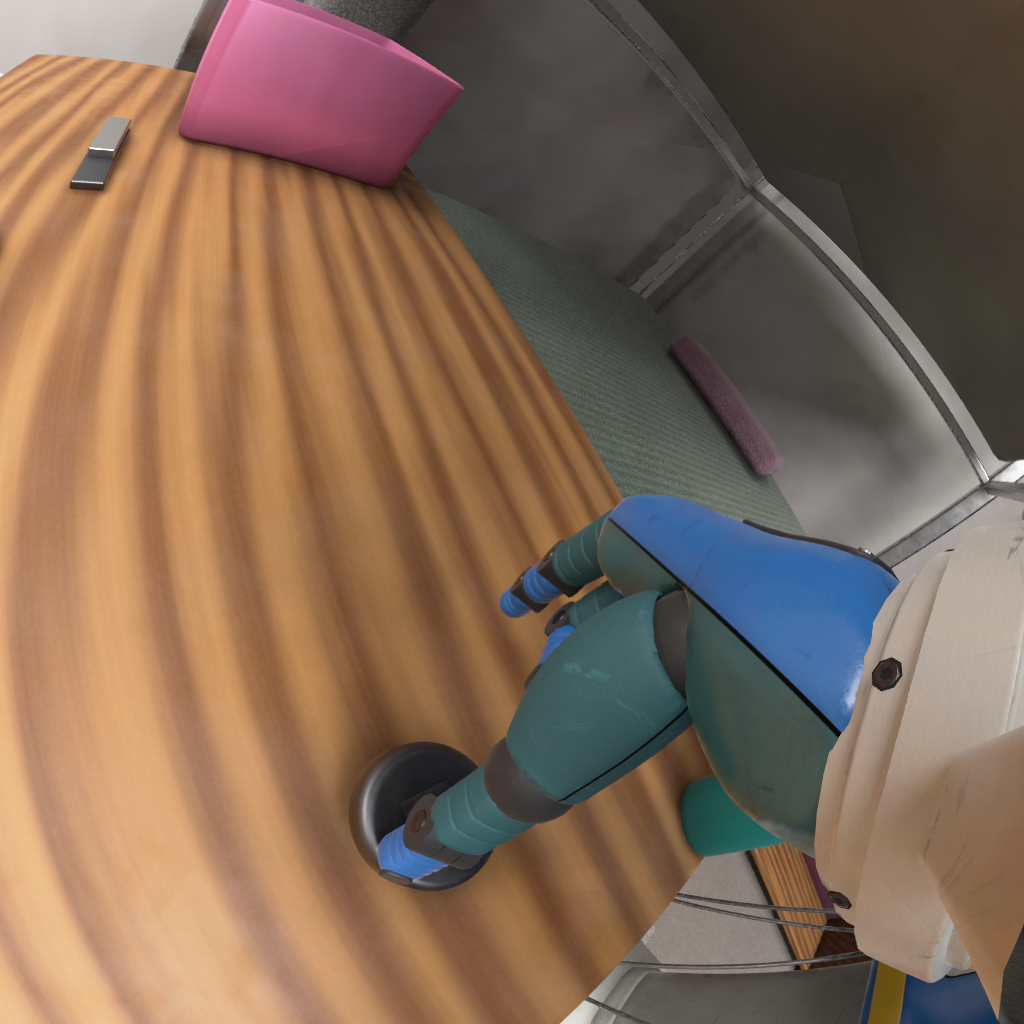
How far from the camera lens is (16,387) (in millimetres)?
133

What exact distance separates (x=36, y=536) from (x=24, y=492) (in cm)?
2.2

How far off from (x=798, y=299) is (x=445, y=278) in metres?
2.099

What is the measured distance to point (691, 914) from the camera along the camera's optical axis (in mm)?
1017

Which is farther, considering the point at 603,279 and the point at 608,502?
the point at 603,279

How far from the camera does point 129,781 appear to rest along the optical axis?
107 millimetres

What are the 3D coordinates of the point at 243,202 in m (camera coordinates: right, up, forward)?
(-0.226, 0.261, 0.306)

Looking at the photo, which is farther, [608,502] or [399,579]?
[608,502]

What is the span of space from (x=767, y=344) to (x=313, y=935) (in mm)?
2424

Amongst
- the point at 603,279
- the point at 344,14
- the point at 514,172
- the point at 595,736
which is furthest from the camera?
the point at 603,279

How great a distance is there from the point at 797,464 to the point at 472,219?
5.606ft

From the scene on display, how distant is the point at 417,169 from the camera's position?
114.5 cm

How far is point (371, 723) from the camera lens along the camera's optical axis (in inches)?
7.02

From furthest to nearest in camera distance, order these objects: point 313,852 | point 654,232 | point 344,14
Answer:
point 654,232 > point 344,14 > point 313,852

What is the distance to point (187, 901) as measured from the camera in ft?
0.314

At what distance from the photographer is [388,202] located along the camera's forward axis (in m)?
0.470

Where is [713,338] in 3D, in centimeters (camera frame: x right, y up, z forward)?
(99.2, 85.4, 214.4)

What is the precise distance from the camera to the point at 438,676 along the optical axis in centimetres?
21.0

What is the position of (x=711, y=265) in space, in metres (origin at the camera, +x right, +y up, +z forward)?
(1.008, 1.245, 2.091)

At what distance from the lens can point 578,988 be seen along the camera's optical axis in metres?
0.148

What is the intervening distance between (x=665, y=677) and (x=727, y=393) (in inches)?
60.23

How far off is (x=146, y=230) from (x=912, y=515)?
93.51 inches

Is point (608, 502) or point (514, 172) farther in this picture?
point (514, 172)
